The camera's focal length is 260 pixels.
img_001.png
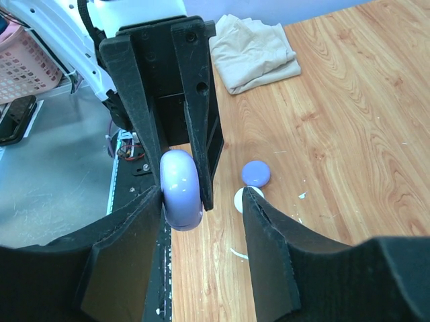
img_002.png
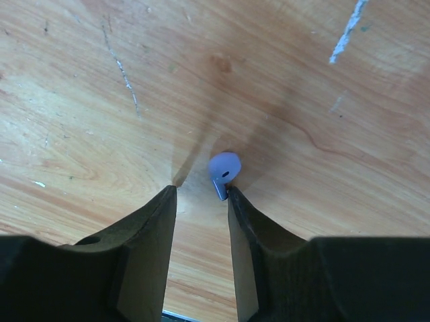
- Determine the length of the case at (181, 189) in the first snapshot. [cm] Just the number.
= 4.8
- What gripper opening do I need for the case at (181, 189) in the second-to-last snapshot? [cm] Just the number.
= 2.1
